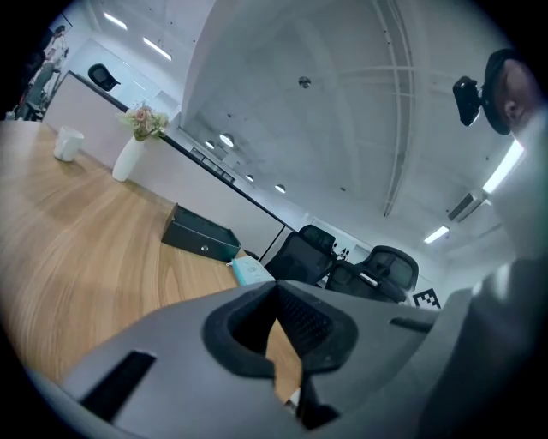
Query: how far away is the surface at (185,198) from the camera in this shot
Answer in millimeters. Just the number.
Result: 588
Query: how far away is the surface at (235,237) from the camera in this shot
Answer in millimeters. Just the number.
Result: 484
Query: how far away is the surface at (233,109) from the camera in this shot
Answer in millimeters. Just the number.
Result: 3286
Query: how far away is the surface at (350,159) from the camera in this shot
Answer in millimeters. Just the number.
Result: 3032
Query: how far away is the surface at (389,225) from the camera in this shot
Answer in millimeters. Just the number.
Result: 3757
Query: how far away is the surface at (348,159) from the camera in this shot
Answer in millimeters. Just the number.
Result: 3036
